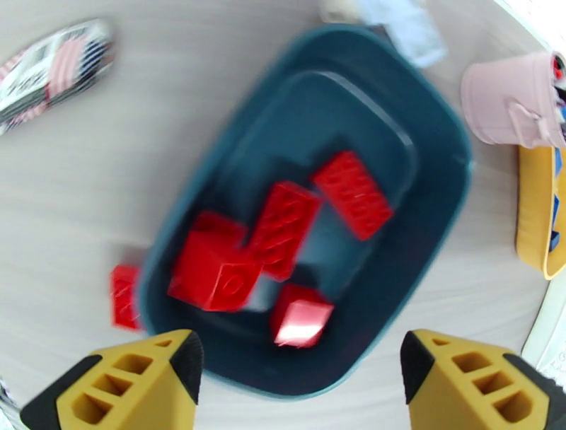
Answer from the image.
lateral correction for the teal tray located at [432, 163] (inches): right 4.4
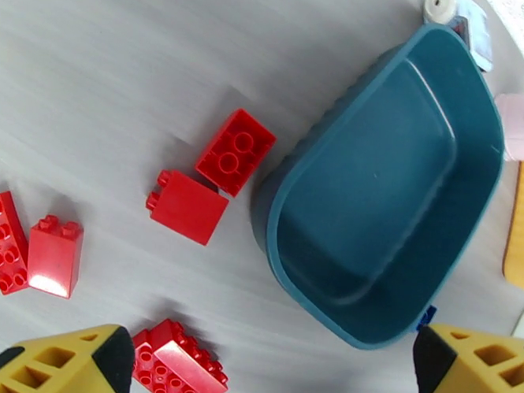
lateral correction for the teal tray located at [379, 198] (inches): right 4.0
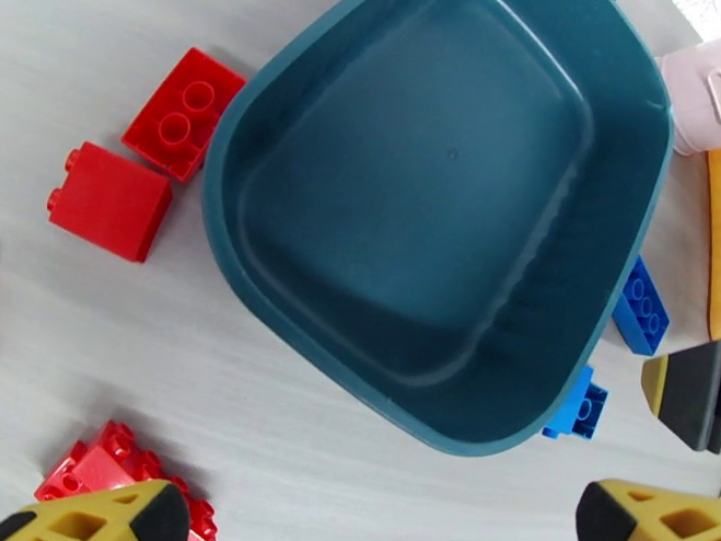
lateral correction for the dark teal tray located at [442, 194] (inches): right 1.4
